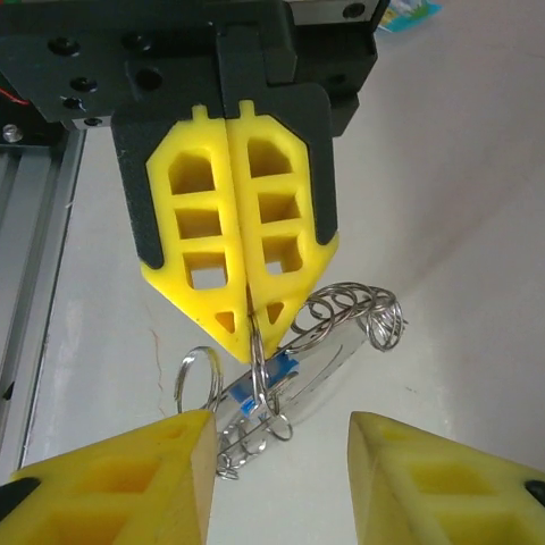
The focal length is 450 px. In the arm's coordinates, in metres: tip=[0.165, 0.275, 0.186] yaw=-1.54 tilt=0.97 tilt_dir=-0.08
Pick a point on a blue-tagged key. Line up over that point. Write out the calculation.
Blue-tagged key: at (266, 380)
Going straight down, the gripper lands at: (235, 483)
Offset right in the picture ≈ -0.003 m
Offset up in the picture ≈ 0.015 m
Picture right, in the arm's axes = (cos(yaw), sin(yaw)) = (cos(-1.54), sin(-1.54)) = (0.031, -1.000)
Picture up, in the arm's axes = (-sin(yaw), cos(yaw)) = (1.000, 0.031)
Move = offset right × picture right + offset up × picture up = -0.003 × (0.031, -1.000) + 0.015 × (1.000, 0.031) = (0.015, 0.003) m
New position = tip + move = (0.165, 0.275) + (0.015, 0.003) = (0.180, 0.278) m
Distance to move = √(0.015² + 0.003²) = 0.015 m
Lined up to begin with (within 0.02 m)? 0.015 < 0.02, so yes
